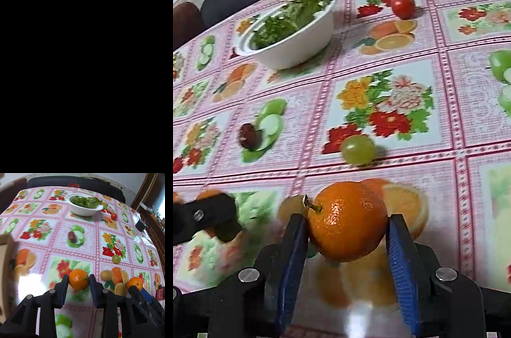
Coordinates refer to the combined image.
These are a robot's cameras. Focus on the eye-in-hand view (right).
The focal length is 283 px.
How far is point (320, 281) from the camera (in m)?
0.159
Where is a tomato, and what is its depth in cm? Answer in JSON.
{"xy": [403, 6], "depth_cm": 31.7}
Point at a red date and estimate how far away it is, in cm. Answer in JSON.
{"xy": [247, 135], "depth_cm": 27.2}
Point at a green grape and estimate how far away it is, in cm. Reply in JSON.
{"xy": [358, 149], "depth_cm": 19.7}
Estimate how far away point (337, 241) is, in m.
0.105
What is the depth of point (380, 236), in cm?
11.0
